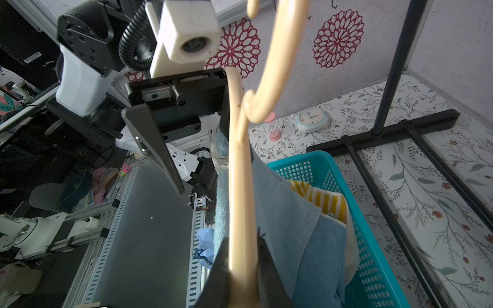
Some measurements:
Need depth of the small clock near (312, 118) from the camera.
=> ~61.6 centimetres
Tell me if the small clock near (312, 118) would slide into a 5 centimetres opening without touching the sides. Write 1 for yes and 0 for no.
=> 0
